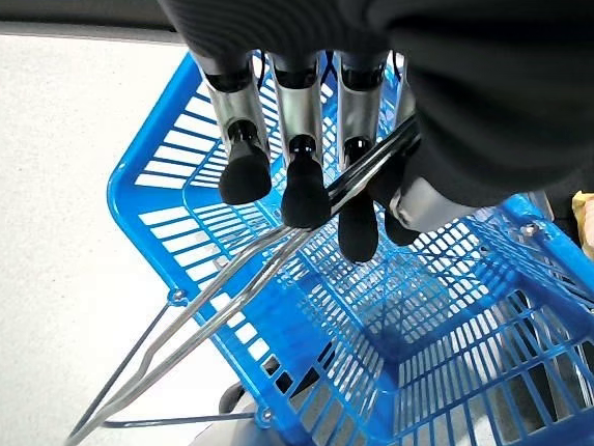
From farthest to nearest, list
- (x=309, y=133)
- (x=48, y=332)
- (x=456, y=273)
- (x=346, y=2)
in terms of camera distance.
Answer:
(x=48, y=332), (x=456, y=273), (x=309, y=133), (x=346, y=2)

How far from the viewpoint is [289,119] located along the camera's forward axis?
0.131 meters

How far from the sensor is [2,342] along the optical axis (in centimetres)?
62.5

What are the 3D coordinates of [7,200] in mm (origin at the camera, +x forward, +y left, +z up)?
(682, 595, 45)

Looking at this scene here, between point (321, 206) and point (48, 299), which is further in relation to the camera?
point (48, 299)

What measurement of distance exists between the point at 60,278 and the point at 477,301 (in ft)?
2.453

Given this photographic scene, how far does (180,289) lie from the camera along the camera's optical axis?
0.281 m

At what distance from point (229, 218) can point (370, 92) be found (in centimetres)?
31.3

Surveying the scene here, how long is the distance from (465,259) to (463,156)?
16.12 inches

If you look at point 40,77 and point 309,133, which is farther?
point 40,77

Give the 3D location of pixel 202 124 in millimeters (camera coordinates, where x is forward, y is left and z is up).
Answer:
(355, 101, 105)

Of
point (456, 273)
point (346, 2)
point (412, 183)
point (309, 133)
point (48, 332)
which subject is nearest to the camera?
point (346, 2)

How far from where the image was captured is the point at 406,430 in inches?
11.90

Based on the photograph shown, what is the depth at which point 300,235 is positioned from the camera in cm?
16.8

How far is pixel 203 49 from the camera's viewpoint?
0.088 m

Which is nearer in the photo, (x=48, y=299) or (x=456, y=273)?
(x=456, y=273)

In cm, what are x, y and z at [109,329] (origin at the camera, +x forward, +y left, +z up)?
(64.6, 37.2, -21.1)

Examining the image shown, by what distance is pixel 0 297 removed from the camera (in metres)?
0.641

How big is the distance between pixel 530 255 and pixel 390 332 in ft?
0.712

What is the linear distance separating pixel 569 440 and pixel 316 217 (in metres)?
0.205

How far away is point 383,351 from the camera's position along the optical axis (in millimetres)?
428

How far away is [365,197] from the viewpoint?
13.1cm

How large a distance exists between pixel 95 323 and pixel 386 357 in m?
0.564
